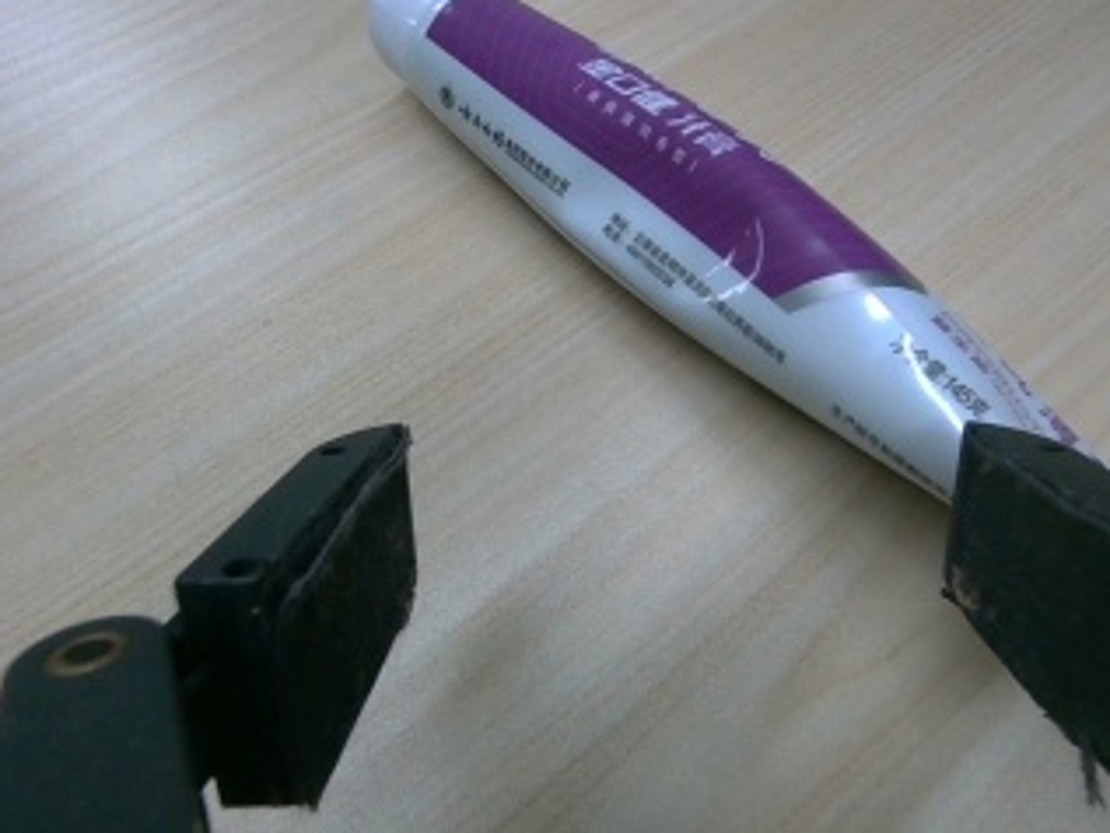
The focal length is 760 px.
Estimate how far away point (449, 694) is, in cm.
11.9
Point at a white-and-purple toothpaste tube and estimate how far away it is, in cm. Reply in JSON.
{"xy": [677, 204], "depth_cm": 13.9}
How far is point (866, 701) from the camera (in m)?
0.12
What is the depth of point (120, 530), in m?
0.13
